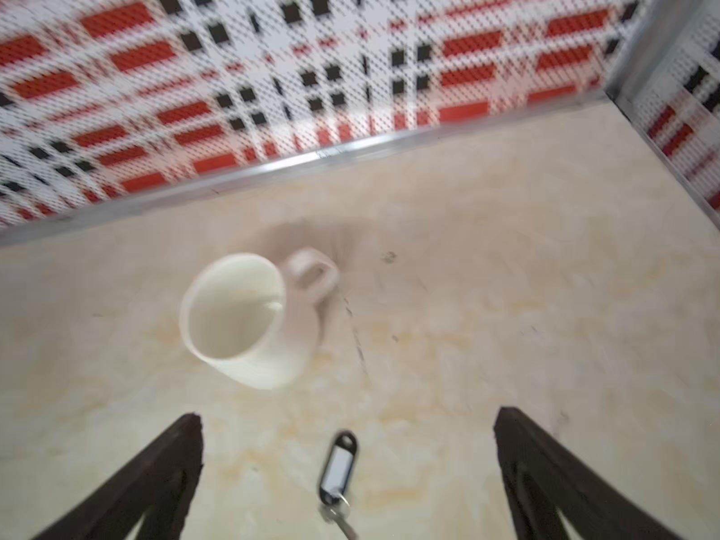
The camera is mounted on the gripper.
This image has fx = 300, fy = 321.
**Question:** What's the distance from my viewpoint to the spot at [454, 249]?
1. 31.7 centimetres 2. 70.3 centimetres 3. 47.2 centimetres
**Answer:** 1

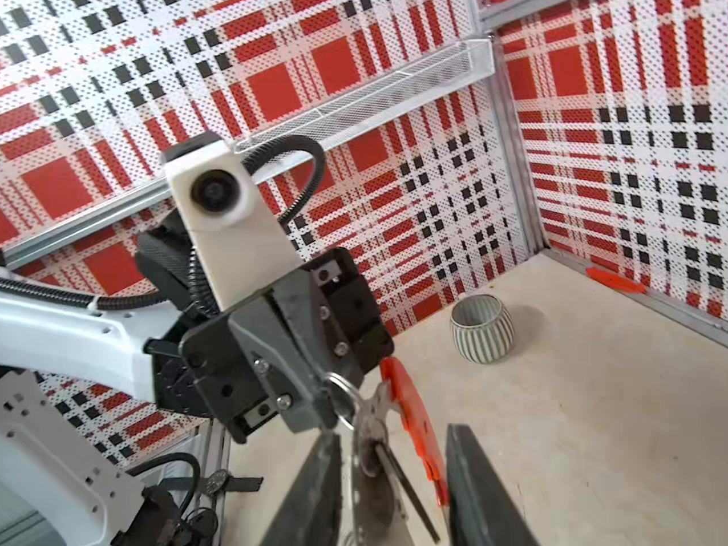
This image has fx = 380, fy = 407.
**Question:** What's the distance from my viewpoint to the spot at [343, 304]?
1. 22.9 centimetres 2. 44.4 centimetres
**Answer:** 1

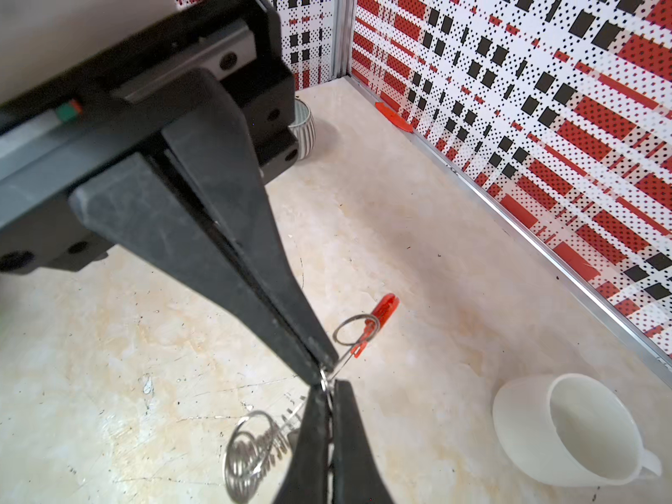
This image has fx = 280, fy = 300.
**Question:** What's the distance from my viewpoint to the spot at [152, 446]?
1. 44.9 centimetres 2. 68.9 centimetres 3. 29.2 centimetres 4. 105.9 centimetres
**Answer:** 3

